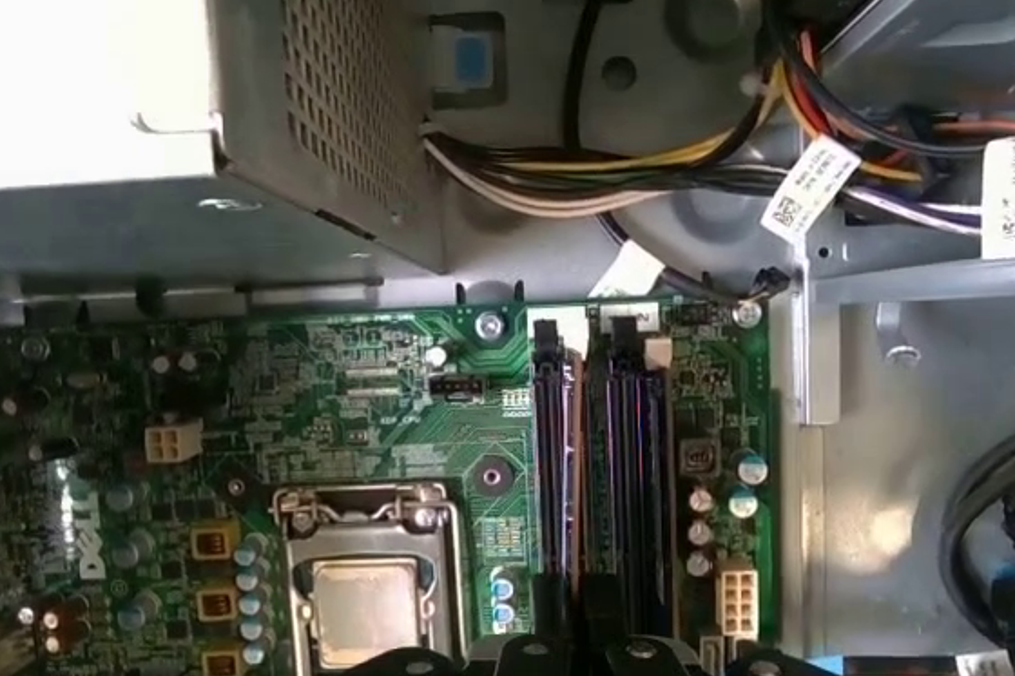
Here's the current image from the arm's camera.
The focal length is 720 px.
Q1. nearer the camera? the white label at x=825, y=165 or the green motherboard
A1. The white label

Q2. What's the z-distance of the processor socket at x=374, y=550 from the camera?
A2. 8.1 inches

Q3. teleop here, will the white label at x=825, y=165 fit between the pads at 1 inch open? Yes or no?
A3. Yes

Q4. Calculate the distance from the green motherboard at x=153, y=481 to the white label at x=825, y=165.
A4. 7.9 inches

